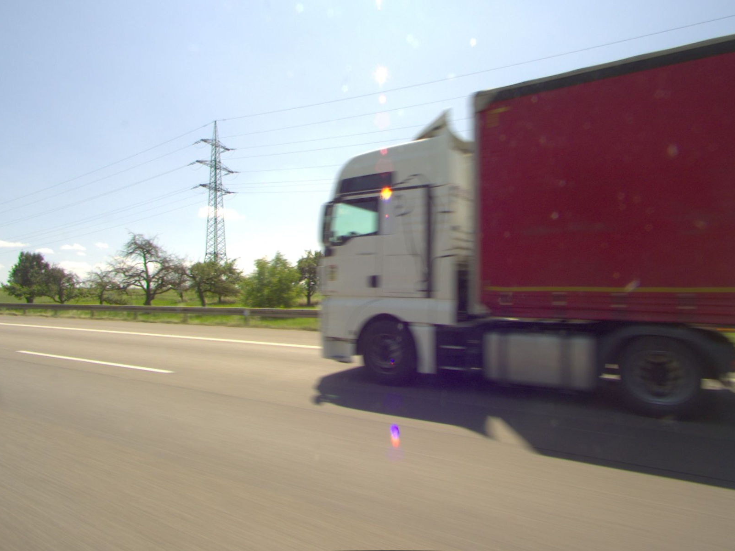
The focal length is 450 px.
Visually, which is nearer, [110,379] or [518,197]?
[518,197]

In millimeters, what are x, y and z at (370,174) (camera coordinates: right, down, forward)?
(65, -1548, 7251)

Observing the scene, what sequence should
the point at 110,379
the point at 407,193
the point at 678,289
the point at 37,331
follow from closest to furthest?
the point at 678,289 < the point at 407,193 < the point at 110,379 < the point at 37,331

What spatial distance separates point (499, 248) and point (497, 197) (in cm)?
86

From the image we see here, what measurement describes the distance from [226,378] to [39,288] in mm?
64149

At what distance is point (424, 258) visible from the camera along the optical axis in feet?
21.6

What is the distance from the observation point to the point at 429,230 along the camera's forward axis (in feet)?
21.6

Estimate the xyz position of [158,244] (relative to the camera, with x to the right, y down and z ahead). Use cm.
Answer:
(-2417, -353, 5352)

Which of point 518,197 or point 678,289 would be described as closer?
point 678,289

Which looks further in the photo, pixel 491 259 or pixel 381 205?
pixel 381 205

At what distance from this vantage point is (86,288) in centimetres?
6363

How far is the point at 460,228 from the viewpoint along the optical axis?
633 cm

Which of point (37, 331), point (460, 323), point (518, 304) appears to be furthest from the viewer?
point (37, 331)

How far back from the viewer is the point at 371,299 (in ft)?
23.5

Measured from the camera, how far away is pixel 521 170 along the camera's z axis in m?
5.79

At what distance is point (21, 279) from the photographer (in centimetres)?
6647

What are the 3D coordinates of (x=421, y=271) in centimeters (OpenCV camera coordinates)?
(80, -6, 661)

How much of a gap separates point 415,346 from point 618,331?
2708 millimetres

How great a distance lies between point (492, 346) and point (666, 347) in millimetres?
2120

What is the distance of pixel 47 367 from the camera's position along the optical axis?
8.67 meters

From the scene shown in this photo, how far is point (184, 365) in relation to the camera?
885cm

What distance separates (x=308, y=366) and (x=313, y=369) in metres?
0.34

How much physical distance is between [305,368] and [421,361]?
2734 mm
